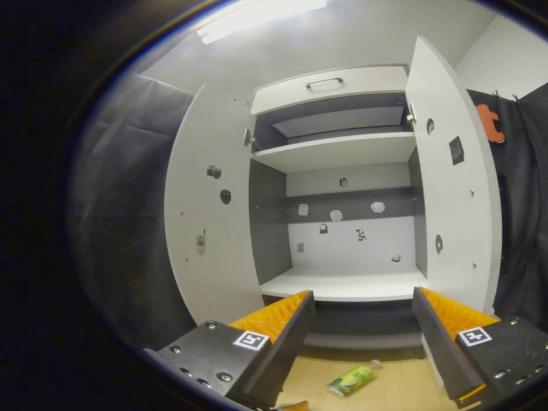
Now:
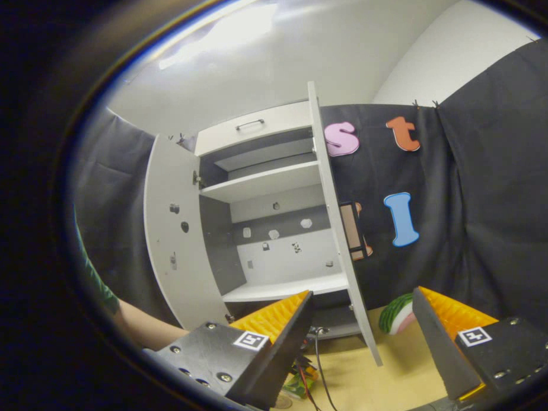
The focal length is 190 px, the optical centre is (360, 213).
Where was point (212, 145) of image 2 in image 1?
[273, 102]
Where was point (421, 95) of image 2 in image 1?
[500, 87]
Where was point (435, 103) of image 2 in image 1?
[515, 97]
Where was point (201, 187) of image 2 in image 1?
[254, 150]
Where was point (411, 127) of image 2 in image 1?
[495, 117]
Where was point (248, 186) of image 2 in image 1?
[315, 154]
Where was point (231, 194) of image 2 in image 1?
[290, 163]
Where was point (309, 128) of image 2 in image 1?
[400, 93]
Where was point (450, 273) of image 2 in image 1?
[511, 284]
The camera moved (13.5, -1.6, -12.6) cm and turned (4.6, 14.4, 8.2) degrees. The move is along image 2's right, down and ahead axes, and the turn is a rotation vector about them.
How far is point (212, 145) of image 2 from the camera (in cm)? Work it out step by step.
Match in image 1: (273, 102)
Lens distortion: too large to triangulate
Depth ≈ 53.2 cm
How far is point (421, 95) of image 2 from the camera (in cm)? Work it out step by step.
Match in image 1: (500, 87)
Lens distortion: too large to triangulate
Depth ≈ 127.3 cm
